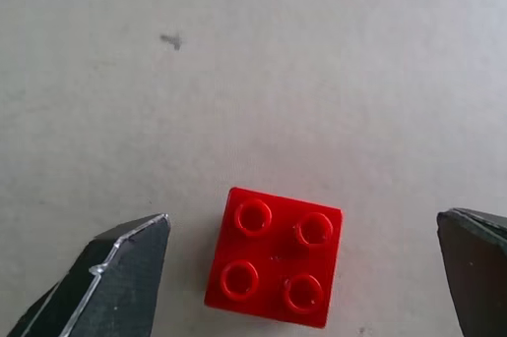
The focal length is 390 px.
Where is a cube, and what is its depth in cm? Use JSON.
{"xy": [279, 255], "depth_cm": 10.2}
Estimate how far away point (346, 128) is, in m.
0.148
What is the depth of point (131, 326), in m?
0.076
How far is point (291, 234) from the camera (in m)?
0.103
